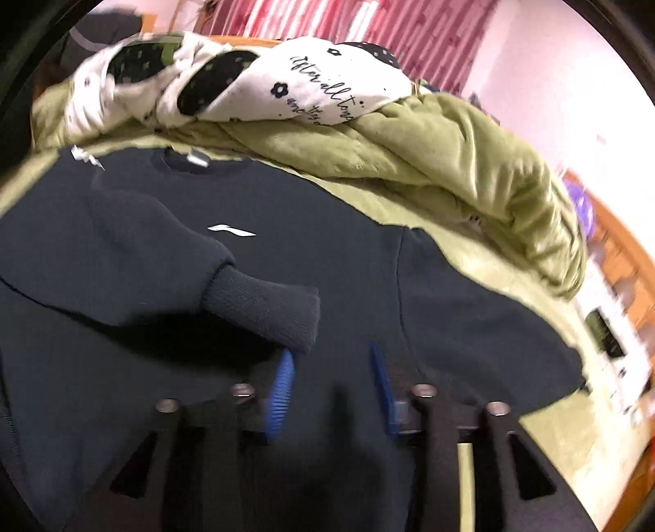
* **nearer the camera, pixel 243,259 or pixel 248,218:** Pixel 243,259.
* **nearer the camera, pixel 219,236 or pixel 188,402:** Pixel 188,402.
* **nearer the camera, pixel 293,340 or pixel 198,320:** Pixel 293,340.
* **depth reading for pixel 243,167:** 32.2 cm.
